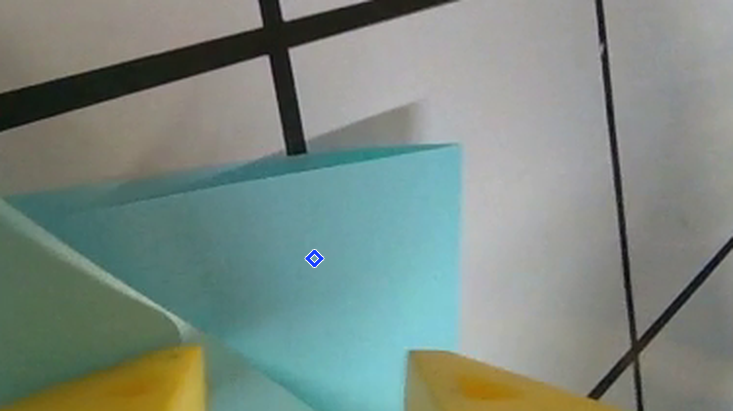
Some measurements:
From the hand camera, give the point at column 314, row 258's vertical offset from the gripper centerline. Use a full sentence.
Relative to where the jaws point in the wrist view, the point at column 314, row 258 is 0.3 cm up.
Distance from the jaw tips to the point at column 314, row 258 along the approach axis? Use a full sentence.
The forward offset of the point at column 314, row 258 from the gripper's fingertips along the approach axis is 2.2 cm.
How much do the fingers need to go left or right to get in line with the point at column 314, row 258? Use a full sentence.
For the fingers to line up with the point at column 314, row 258, the hand should shift 0.2 cm right.
